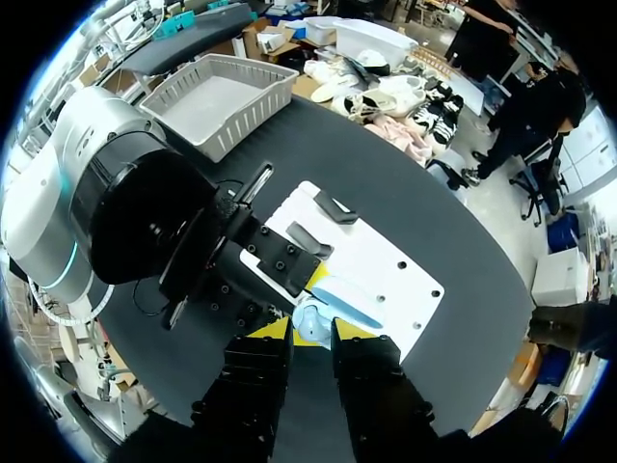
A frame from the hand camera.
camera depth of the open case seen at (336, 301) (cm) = 11
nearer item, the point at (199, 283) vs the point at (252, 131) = point at (199, 283)
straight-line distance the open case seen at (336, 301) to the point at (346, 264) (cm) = 18
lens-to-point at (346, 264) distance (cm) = 29
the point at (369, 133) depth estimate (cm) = 36
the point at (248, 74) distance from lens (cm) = 35
